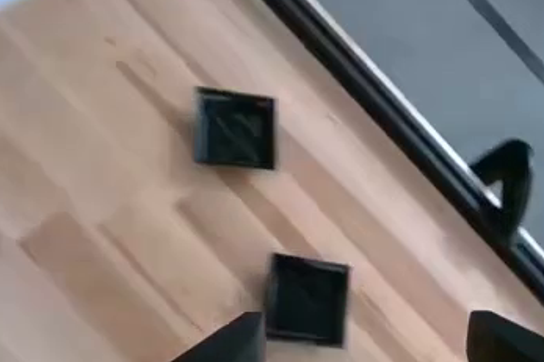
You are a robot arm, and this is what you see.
[request] Can you estimate how wide the square black plate seen at (234, 127) actually is (metres)?
[reply] ~0.059 metres
[request] How far away from the viewer does the square black plate seen at (234, 127) sit (metres)?
[reply] ~0.387 metres
